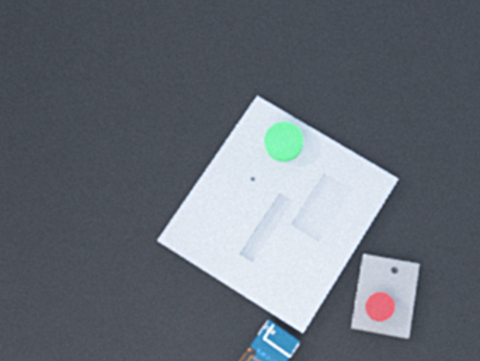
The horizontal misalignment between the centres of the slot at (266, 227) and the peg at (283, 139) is 85 mm.
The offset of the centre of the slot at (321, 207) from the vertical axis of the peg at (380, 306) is 109 mm.
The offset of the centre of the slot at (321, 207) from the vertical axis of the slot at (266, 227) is 56 mm.
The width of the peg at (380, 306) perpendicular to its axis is 26 mm.
